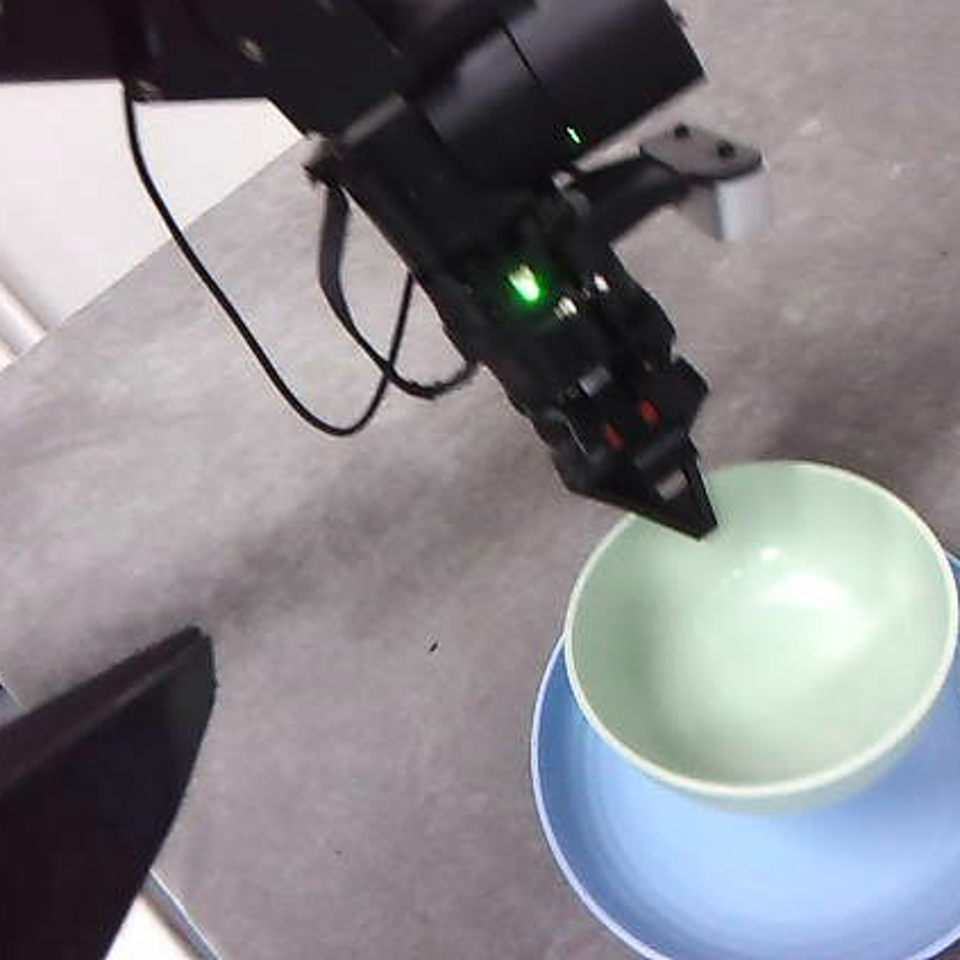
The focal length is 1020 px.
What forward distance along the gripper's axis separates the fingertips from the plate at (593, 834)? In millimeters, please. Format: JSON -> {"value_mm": 211}
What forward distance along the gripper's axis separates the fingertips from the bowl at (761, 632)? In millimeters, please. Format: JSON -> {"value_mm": 236}
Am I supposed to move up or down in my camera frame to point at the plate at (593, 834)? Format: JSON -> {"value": "down"}
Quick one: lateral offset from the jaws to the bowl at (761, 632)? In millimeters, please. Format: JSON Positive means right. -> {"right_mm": 67}
